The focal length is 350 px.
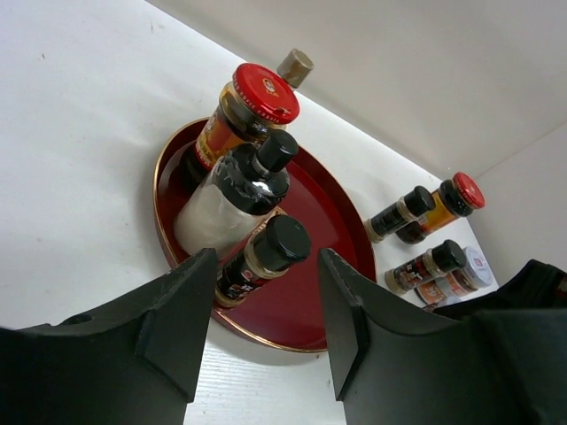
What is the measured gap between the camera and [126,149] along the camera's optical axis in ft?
1.147

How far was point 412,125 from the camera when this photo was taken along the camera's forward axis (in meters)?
0.786

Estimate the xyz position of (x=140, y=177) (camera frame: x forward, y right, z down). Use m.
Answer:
(0.342, -0.136, -0.040)

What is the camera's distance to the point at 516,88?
0.715 meters

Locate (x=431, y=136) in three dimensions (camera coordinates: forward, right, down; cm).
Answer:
(81.6, 36.6, -19.2)

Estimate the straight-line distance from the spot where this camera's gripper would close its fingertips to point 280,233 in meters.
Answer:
0.104

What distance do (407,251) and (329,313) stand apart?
1.662ft

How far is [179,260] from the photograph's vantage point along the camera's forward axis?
1.018 ft

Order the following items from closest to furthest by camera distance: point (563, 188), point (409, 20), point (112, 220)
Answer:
1. point (112, 220)
2. point (409, 20)
3. point (563, 188)

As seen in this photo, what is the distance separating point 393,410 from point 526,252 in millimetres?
908

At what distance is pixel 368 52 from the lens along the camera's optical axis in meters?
0.640

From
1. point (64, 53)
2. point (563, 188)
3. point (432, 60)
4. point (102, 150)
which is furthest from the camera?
point (563, 188)

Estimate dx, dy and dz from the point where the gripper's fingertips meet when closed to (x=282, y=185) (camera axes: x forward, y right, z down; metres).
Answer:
(0.125, 0.009, -0.042)

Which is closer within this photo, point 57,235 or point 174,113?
point 57,235

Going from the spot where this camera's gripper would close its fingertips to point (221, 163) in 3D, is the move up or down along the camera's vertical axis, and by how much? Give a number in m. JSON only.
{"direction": "up", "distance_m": 0.058}

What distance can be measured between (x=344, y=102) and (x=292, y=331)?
0.538m

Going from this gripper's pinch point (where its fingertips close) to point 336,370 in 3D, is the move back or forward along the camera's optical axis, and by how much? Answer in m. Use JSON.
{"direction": "back", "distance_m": 0.042}

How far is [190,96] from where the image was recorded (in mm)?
455

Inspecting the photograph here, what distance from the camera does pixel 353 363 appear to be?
8.0 centimetres

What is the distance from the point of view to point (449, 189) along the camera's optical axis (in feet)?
1.727

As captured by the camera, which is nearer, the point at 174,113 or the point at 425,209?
the point at 174,113

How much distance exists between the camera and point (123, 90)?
390 millimetres

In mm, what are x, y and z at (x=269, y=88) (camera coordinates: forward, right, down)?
(297, -6, -111)

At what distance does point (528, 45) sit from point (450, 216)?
1.273 ft

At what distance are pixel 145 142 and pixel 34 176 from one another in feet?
0.382

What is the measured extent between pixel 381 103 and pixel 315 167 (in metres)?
0.325

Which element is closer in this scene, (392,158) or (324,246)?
(324,246)
